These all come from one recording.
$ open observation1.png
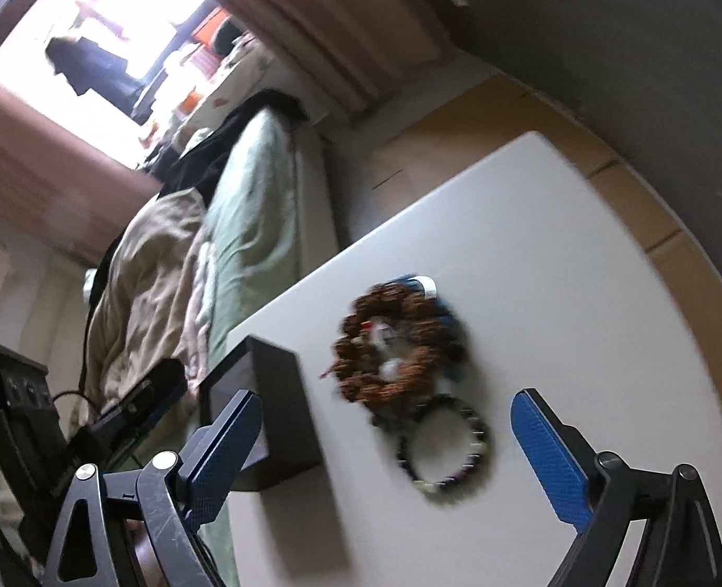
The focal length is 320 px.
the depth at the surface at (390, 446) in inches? I'd estimate 8.2 inches.
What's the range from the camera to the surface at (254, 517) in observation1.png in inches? I'd estimate 10.1 inches.
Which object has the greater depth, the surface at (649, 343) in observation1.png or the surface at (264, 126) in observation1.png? The farther one is the surface at (264, 126) in observation1.png.
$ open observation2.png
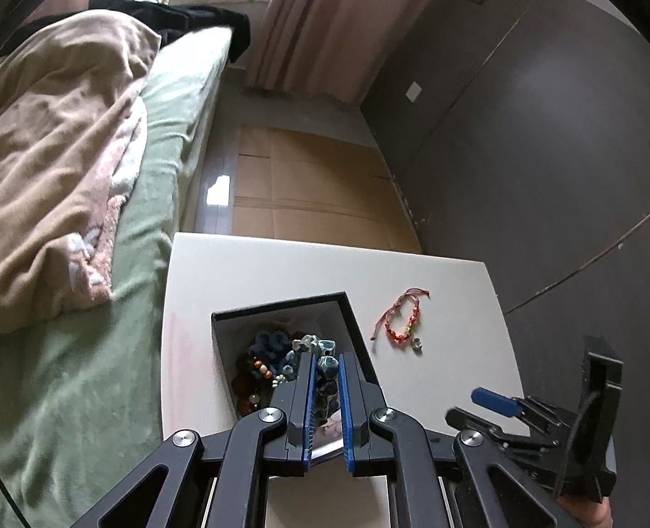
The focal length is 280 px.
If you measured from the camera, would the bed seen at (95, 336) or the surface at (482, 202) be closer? The bed seen at (95, 336) sits closer.
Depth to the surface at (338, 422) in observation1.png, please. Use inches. About 9.7 inches.
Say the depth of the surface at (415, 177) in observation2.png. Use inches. Depth: 43.0 inches.
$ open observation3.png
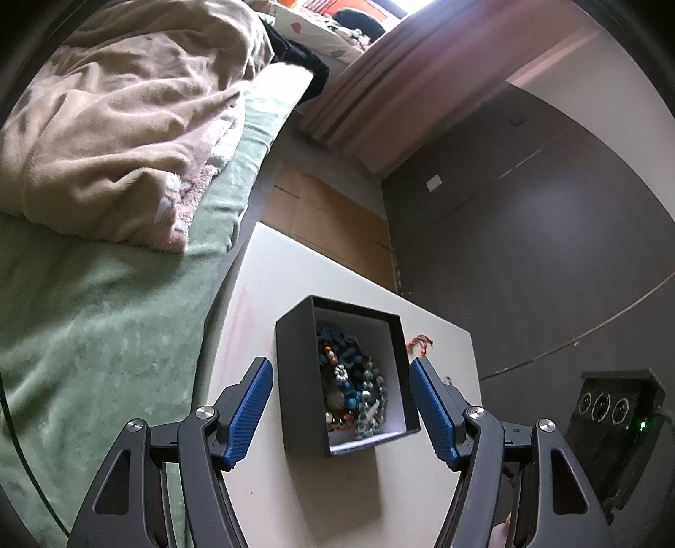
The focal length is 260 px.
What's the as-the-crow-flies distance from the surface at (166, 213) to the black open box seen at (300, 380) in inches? roughly 6.6 inches
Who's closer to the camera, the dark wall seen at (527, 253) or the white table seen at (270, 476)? The white table is nearer.
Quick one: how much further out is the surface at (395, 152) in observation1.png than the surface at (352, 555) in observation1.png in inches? Depth difference is 37.5 inches.
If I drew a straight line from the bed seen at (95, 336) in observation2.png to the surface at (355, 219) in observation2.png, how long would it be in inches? It comes to 35.8 inches.
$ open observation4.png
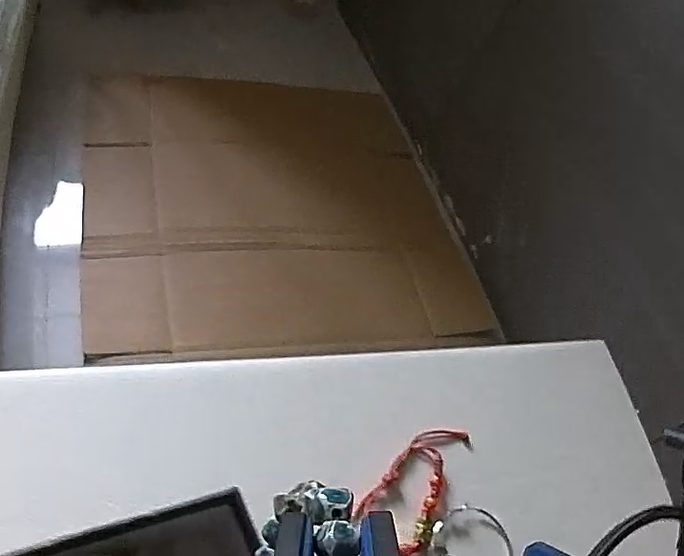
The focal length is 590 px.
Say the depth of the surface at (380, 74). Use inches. 55.4 inches or so.
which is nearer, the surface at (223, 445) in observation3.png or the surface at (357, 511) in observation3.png The surface at (223, 445) in observation3.png is nearer.
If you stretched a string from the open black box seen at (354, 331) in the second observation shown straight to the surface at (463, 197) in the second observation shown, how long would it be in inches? The distance is about 32.7 inches.
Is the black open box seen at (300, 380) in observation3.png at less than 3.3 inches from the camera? nope
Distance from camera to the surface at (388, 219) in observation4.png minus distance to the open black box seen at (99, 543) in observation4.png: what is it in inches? By about 36.3 inches.
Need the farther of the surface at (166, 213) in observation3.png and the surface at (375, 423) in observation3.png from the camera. The surface at (375, 423) in observation3.png, I'd say.
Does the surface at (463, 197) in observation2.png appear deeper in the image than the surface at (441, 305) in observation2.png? yep
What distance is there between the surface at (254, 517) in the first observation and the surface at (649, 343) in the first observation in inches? Close to 14.2 inches.
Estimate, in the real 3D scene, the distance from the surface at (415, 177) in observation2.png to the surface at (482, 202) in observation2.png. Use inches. Around 14.7 inches.
